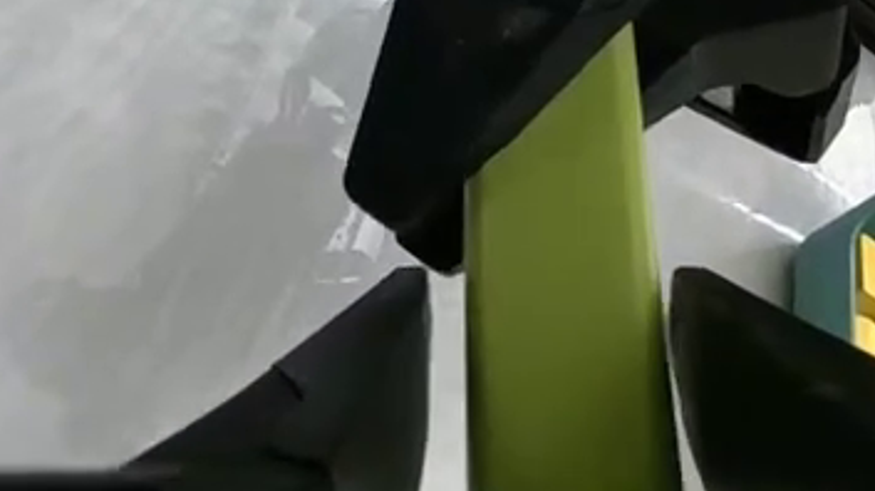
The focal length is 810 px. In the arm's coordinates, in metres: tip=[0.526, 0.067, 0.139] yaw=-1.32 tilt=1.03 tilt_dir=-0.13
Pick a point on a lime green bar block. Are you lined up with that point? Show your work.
Lime green bar block: pixel (571, 398)
Spot straight below the gripper: (542, 313)
Gap right in the image ≈ -0.004 m
Gap up in the image ≈ -0.015 m
Image right, in the arm's axes = (cos(yaw), sin(yaw)) = (cos(-1.32), sin(-1.32)) = (0.248, -0.969)
Image up, in the arm's axes = (-sin(yaw), cos(yaw)) = (0.969, 0.248)
Move = gap right × image right + gap up × image up = -0.004 × (0.248, -0.969) + (-0.015) × (0.969, 0.248) = (-0.016, 0.000) m
Target = tip + move = (0.526, 0.067) + (-0.016, 0.000) = (0.510, 0.067) m
Distance to move = √((-0.016)² + 0.000²) = 0.016 m
Lined up (within 0.02 m)? 0.016 < 0.02, so yes
